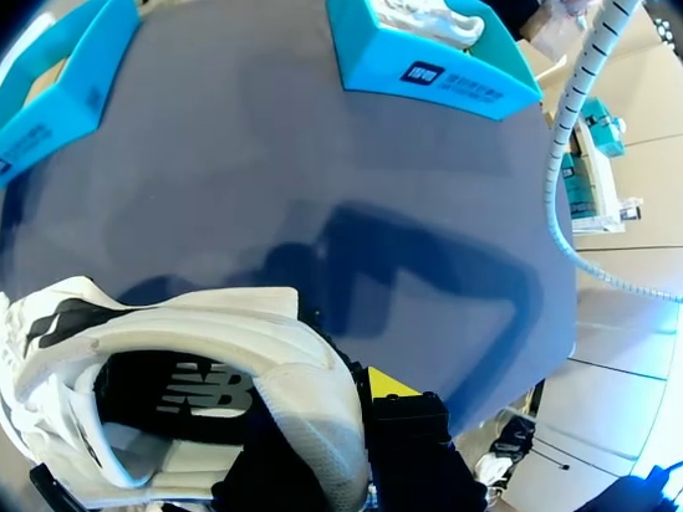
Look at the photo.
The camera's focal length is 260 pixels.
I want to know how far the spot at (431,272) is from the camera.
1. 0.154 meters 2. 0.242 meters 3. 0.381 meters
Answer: 3
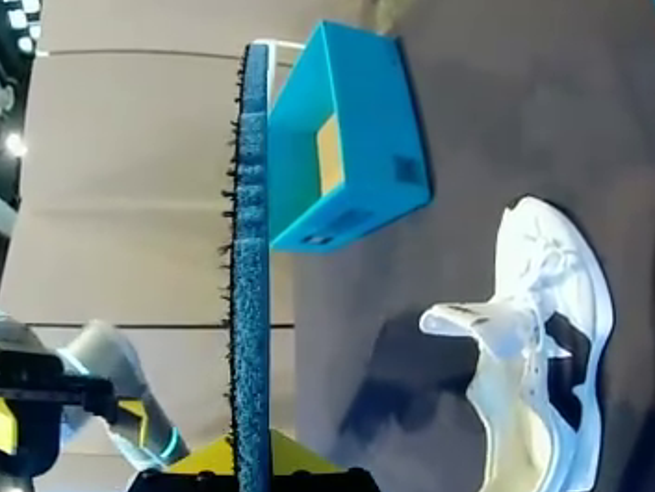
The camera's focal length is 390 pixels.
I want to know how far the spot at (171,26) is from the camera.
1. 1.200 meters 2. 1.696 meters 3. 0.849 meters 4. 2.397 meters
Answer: 2
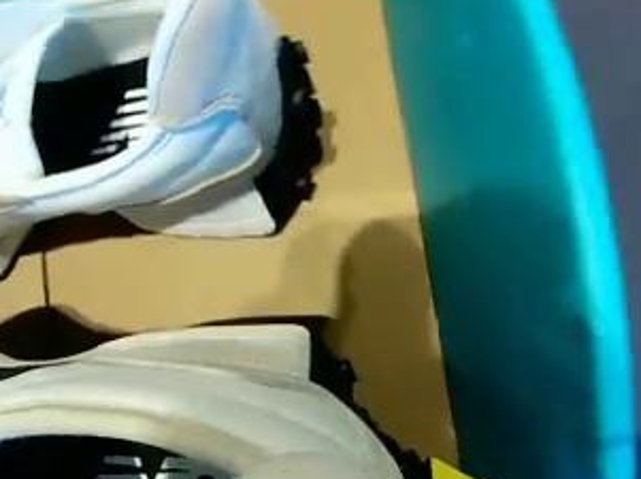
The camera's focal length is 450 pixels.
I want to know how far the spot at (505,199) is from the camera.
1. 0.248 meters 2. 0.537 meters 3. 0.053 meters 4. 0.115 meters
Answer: 4
